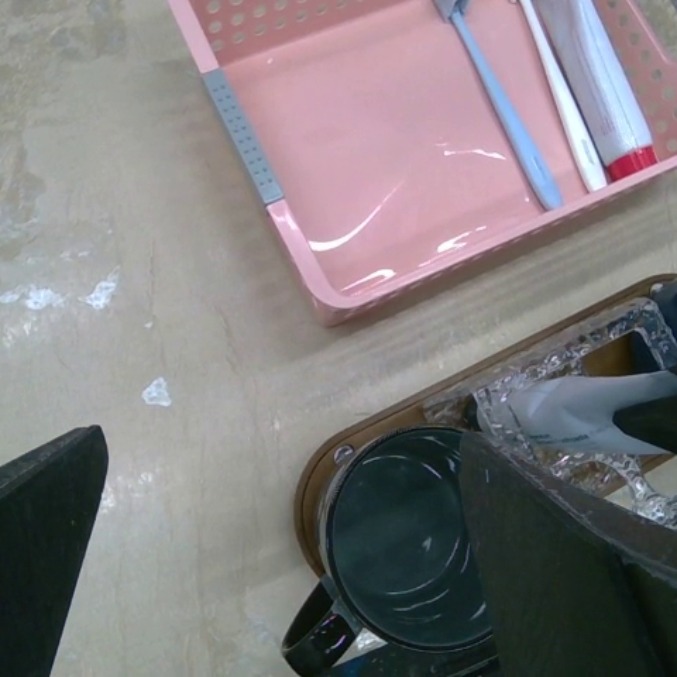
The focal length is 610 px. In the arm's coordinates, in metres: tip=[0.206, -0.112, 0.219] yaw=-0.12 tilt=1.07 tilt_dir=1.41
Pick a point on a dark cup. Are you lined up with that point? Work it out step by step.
Dark cup: at (401, 588)
Spot straight below the gripper: (266, 466)
Error right in the picture: about 0.070 m
Error up in the picture: about -0.062 m
Picture right, in the arm's axes = (cos(yaw), sin(yaw)) = (cos(-0.12), sin(-0.12)) = (0.993, -0.120)
Picture up, in the arm's axes = (-sin(yaw), cos(yaw)) = (0.120, 0.993)
Move = error right * picture right + error up * picture up = 0.070 * (0.993, -0.120) + (-0.062) * (0.120, 0.993) = (0.062, -0.070) m
New position = tip + move = (0.206, -0.112) + (0.062, -0.070) = (0.268, -0.182) m
Length of the move = sqrt(0.062^2 + (-0.070)^2) = 0.094 m
Lined up (within 0.02 m)? 0.094 >= 0.02, so no
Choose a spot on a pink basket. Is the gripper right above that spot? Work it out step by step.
Pink basket: at (354, 112)
Spot straight below the gripper: (266, 466)
Error right in the picture: about 0.053 m
Error up in the picture: about 0.234 m
Picture right, in the arm's axes = (cos(yaw), sin(yaw)) = (cos(-0.12), sin(-0.12)) = (0.993, -0.120)
Picture up, in the arm's axes = (-sin(yaw), cos(yaw)) = (0.120, 0.993)
Move = error right * picture right + error up * picture up = 0.053 * (0.993, -0.120) + 0.234 * (0.120, 0.993) = (0.081, 0.226) m
New position = tip + move = (0.206, -0.112) + (0.081, 0.226) = (0.287, 0.114) m
Length of the move = sqrt(0.081^2 + 0.226^2) = 0.240 m
Lined up (within 0.02 m)? 0.240 >= 0.02, so no
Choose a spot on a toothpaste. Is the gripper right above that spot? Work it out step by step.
Toothpaste: at (600, 85)
Spot straight below the gripper: (266, 466)
Error right in the picture: about 0.212 m
Error up in the picture: about 0.246 m
Picture right, in the arm's axes = (cos(yaw), sin(yaw)) = (cos(-0.12), sin(-0.12)) = (0.993, -0.120)
Picture up, in the arm's axes = (-sin(yaw), cos(yaw)) = (0.120, 0.993)
Move = error right * picture right + error up * picture up = 0.212 * (0.993, -0.120) + 0.246 * (0.120, 0.993) = (0.240, 0.219) m
New position = tip + move = (0.206, -0.112) + (0.240, 0.219) = (0.446, 0.107) m
Length of the move = sqrt(0.240^2 + 0.219^2) = 0.325 m
Lined up (within 0.02 m)? 0.325 >= 0.02, so no
